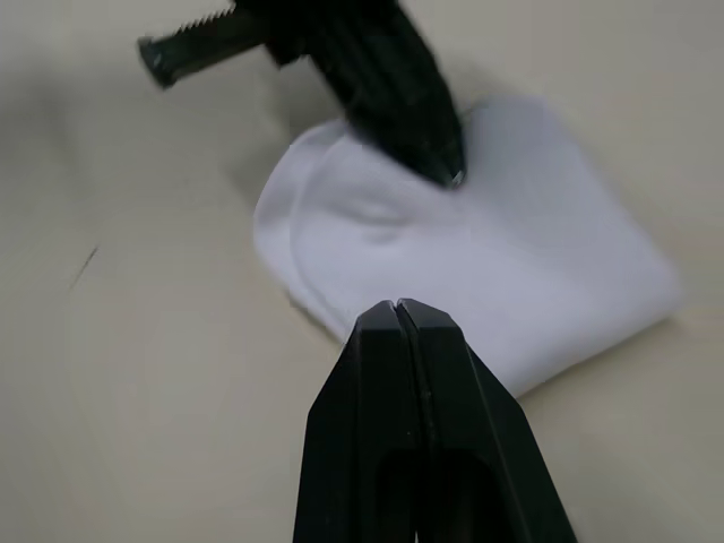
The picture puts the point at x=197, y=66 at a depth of 14.6 centimetres.
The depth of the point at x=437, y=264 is 14.1 centimetres.
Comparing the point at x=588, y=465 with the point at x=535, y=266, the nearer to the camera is the point at x=588, y=465.
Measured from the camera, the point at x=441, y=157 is 14.2 centimetres away.
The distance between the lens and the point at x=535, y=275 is 13.5 centimetres.
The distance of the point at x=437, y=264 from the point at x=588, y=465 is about 6.9 centimetres.
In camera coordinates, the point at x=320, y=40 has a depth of 14.4 centimetres.
